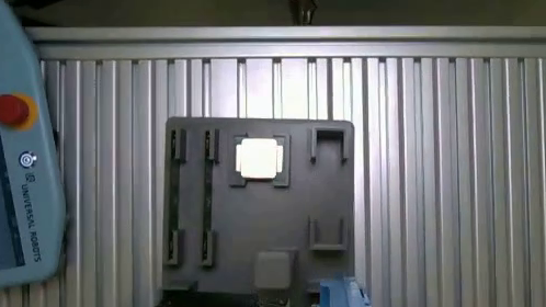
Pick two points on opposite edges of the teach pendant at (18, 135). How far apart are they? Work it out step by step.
Physical size ≈ 27.2 cm
Edges: (18, 20), (18, 285)
Apparent size = 285 − 20 = 265 px
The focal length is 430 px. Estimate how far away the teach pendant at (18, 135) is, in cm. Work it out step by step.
Distance = focal length × physical size ÷ apparent size = 430 × 27.2 ÷ 265 = 44.1 cm
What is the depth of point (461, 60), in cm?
48.6
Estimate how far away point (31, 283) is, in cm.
44.2
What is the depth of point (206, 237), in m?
0.45
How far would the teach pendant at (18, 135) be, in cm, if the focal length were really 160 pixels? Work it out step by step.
Distance = focal length × physical size ÷ apparent size = 160 × 27.2 ÷ 265 = 16.4 cm
